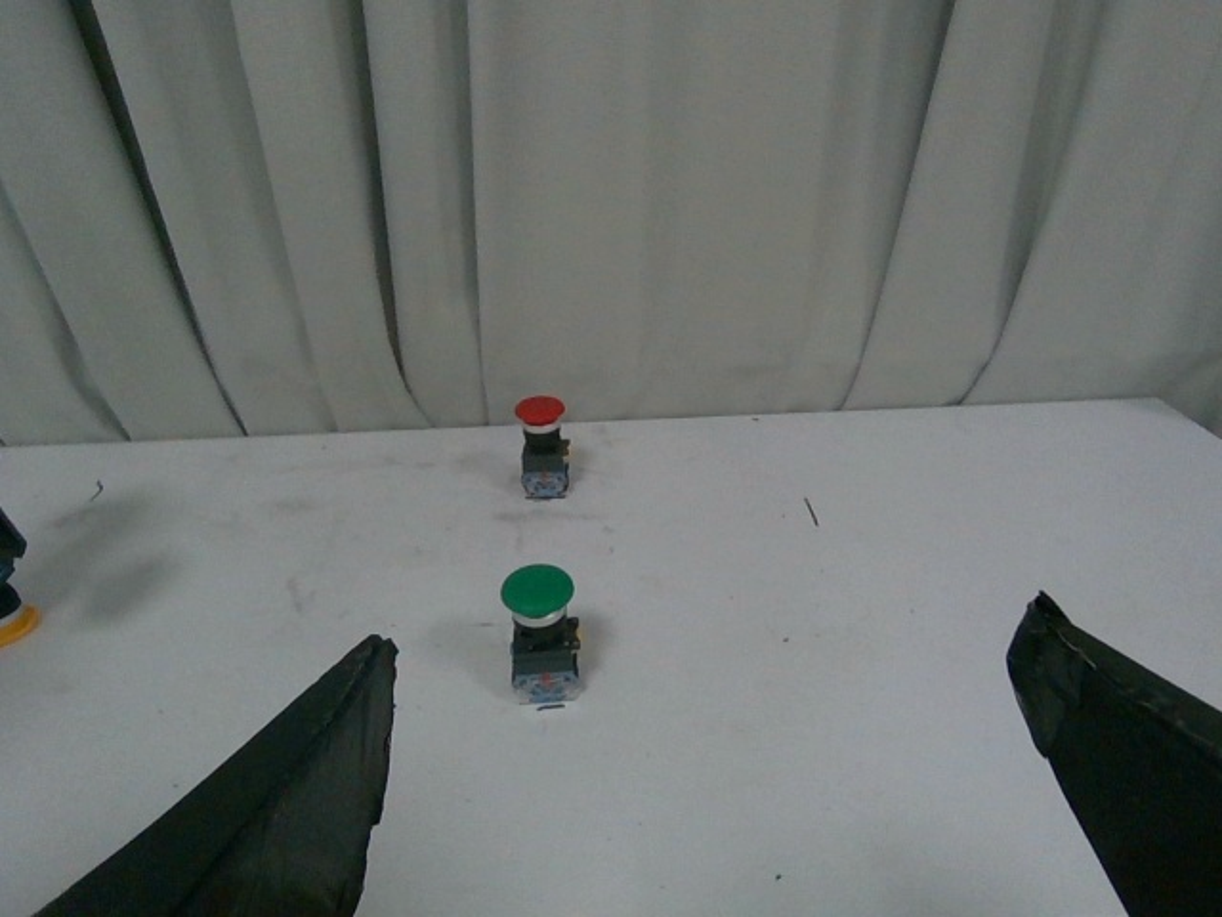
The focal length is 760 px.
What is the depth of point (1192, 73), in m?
0.551
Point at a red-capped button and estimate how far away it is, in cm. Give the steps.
Location: (537, 411)
Edge pixels: (516, 411), (564, 411)
Span in the image = 564 - 516 = 48 px
Actual span ≈ 3.6 cm
Distance from the camera = focal length × actual span / span in the image = 760 × 3.6 / 48 = 57.0 cm
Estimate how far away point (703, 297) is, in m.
0.636
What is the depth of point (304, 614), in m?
0.499
